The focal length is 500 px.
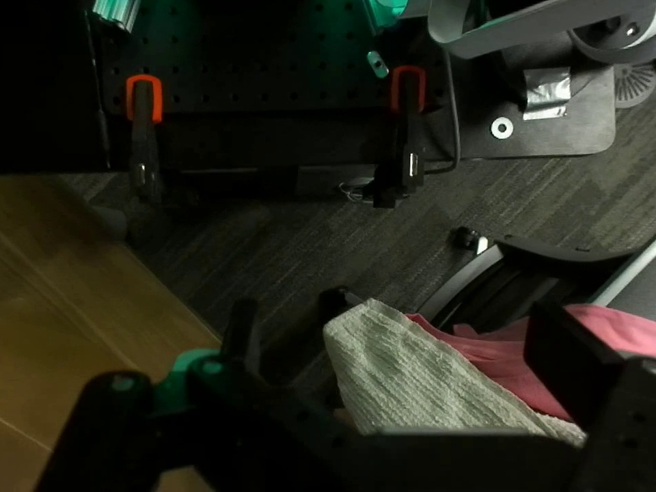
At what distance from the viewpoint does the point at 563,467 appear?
8.8cm

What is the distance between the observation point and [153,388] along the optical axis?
0.362 feet

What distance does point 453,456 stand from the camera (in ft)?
0.30

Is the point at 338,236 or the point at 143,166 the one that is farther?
the point at 338,236

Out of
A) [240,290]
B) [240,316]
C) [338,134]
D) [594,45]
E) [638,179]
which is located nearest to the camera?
[240,316]

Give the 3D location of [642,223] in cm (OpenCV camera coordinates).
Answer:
(92.9, -6.8, 154.0)

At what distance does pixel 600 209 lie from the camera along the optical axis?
1.53 metres

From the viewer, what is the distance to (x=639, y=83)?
58.24 inches

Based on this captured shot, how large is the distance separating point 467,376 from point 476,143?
8.23 inches

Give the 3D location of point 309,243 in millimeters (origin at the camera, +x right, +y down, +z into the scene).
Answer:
(-54, -7, 1450)

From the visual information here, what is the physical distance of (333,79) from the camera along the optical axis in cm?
43.9

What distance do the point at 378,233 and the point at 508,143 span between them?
1.01 m

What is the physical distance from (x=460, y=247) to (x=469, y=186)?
17.8cm

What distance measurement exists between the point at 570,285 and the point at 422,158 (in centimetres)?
47.3

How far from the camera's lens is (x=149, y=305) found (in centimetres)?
69.3

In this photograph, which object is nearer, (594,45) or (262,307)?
(594,45)

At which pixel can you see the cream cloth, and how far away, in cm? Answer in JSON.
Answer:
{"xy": [407, 369], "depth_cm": 40.4}

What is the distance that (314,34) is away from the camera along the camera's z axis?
0.44 m
